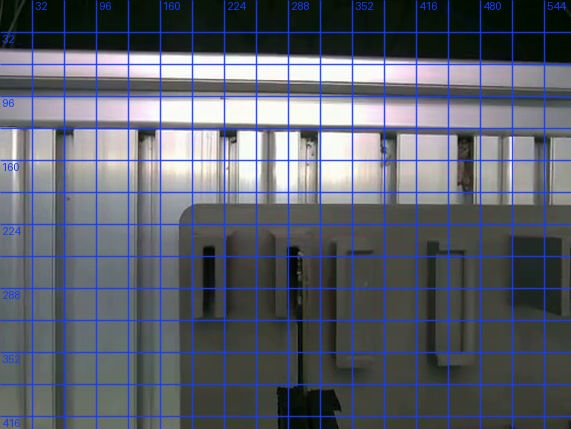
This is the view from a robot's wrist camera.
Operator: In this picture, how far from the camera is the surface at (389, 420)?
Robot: 8.8 inches
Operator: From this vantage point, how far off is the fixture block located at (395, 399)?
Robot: 8.8 inches
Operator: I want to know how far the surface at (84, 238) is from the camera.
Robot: 8.8 inches
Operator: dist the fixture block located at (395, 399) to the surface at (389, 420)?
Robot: 0.4 inches
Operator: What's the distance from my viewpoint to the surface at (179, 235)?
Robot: 8.7 inches
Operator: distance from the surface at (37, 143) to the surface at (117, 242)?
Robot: 2.4 inches
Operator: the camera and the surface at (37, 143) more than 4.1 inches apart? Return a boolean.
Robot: True
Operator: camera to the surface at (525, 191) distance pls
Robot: 9.3 inches
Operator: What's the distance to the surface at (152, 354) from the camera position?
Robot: 8.9 inches
